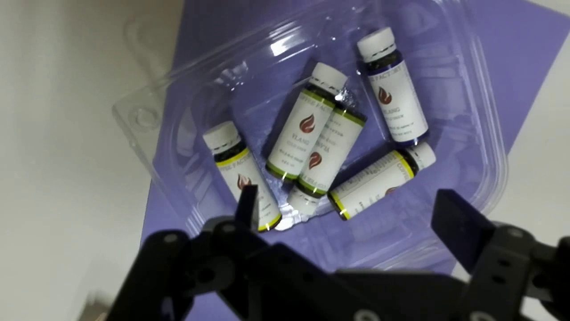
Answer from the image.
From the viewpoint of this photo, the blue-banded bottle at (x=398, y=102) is two hundred thirteen millimetres away.
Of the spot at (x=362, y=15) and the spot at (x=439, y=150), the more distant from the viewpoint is the spot at (x=439, y=150).
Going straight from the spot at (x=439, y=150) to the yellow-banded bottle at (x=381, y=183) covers fifty-nine millimetres.
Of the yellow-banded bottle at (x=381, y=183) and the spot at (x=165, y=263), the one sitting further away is the yellow-banded bottle at (x=381, y=183).
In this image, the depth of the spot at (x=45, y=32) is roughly one hundred ninety-eight millimetres.
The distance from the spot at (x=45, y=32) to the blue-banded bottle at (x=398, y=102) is two hundred twenty-two millimetres.
